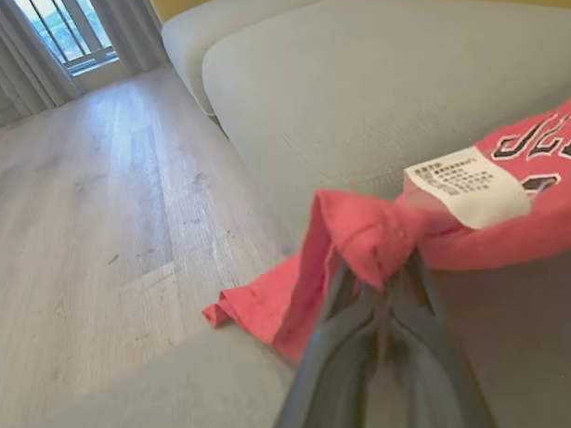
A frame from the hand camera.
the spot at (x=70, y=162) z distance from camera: 2.1 meters
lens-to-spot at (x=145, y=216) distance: 1.4 meters
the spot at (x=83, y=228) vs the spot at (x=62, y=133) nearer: the spot at (x=83, y=228)
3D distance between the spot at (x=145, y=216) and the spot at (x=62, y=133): 1.5 meters
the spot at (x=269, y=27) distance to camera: 1.2 meters
